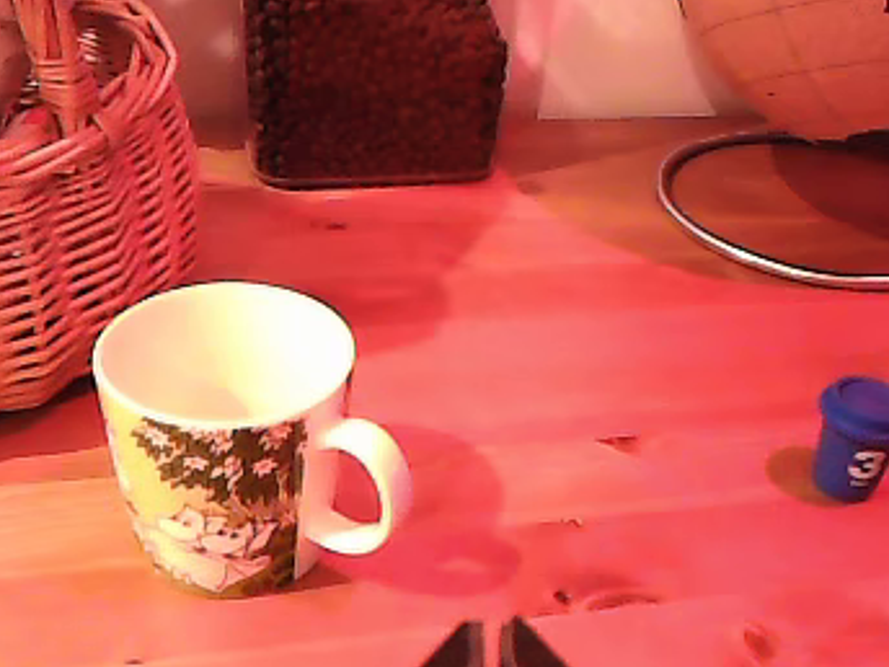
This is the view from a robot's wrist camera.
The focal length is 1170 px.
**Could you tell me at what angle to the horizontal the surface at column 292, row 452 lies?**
89 deg.

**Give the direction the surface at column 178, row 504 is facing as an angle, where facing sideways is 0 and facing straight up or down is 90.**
5 deg.

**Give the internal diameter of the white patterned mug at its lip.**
78 millimeters.

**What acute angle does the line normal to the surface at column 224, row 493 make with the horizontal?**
5 deg.

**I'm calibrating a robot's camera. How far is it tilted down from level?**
34 deg.

